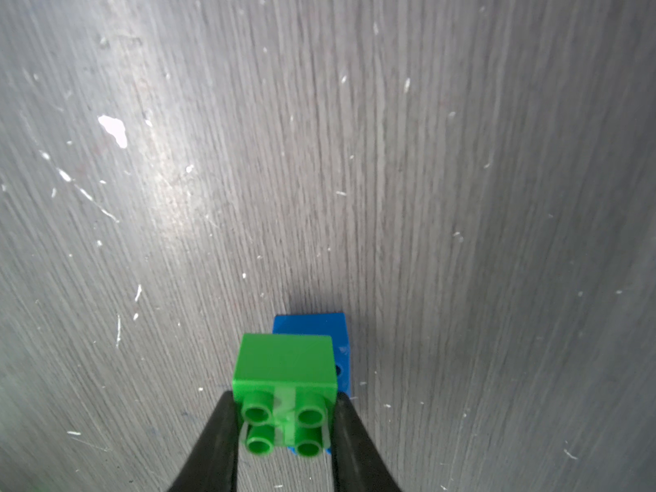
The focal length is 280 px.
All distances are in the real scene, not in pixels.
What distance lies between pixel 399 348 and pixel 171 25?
0.15 m

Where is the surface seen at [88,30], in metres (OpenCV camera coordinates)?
(-0.074, -0.063, 0.077)

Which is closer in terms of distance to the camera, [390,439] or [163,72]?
[163,72]

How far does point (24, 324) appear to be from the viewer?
0.395ft

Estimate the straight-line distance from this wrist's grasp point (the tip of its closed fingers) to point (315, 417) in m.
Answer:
0.01

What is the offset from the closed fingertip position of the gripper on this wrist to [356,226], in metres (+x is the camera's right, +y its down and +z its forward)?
(0.022, -0.058, 0.015)

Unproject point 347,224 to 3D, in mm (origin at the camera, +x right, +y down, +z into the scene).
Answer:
(7, -8, 109)

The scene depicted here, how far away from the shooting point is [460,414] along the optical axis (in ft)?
0.52

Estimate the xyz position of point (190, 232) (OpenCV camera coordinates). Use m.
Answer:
(-0.057, -0.005, 0.106)

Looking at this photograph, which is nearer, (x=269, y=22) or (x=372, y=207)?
(x=269, y=22)

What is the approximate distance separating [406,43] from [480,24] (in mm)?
21

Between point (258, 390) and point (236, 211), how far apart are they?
0.196 feet

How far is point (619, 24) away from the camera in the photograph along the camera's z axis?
0.09 m

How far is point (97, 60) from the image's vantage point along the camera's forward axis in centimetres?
8.0

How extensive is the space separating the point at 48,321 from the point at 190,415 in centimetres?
8.8

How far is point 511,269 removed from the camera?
12.1 centimetres

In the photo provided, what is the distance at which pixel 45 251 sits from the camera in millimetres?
106

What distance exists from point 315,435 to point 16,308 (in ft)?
0.51

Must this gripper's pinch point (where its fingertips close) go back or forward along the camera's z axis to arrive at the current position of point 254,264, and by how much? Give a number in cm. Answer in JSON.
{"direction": "forward", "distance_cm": 1.9}

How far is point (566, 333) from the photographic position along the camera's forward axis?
0.448 feet

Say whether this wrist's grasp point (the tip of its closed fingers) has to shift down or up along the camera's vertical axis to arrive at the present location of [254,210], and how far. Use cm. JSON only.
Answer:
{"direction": "up", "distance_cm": 6.4}

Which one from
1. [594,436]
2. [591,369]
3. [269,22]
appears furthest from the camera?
[594,436]

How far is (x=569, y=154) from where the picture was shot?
10.3 centimetres

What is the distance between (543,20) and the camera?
3.41 inches

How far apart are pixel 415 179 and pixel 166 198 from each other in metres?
0.09

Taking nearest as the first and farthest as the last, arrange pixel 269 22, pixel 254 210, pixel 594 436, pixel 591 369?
pixel 269 22 < pixel 254 210 < pixel 591 369 < pixel 594 436

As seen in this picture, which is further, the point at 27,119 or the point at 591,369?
the point at 591,369
